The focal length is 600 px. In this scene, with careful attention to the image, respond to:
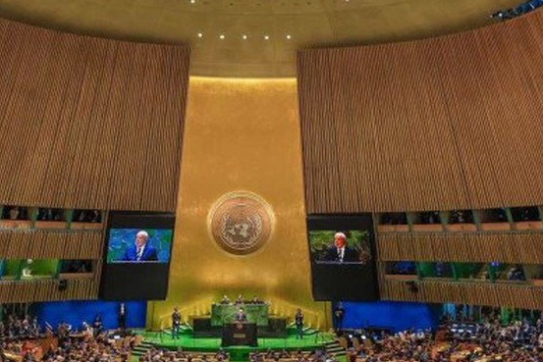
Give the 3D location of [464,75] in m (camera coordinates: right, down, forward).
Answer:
(6.91, -3.84, 22.21)

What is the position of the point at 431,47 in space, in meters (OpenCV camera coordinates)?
(5.96, -5.02, 22.96)

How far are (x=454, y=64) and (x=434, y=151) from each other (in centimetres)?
332

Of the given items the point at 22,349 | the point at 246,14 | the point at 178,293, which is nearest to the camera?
the point at 22,349

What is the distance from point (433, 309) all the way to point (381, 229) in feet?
17.4

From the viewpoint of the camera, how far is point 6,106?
20283 mm

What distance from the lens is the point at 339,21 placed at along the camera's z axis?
76.8ft

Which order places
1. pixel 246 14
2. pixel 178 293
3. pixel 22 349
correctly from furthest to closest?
pixel 178 293
pixel 246 14
pixel 22 349

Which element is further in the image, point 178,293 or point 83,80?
point 178,293

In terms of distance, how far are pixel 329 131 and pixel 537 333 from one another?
10.8 m

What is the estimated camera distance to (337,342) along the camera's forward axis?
2445 centimetres

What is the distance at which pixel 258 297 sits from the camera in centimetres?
2778

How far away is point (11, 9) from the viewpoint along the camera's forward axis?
2086 cm

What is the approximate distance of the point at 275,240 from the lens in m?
28.1

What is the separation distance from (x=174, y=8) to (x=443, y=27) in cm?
1029

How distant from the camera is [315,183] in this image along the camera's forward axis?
24.9 m

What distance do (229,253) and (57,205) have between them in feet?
28.9

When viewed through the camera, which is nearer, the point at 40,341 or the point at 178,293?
the point at 40,341

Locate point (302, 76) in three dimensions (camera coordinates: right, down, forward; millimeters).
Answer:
(1279, -4374, 25047)

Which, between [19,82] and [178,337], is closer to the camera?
[19,82]

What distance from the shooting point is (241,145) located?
92.8ft

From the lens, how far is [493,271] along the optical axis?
74.8ft

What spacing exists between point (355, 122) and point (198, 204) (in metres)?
8.30
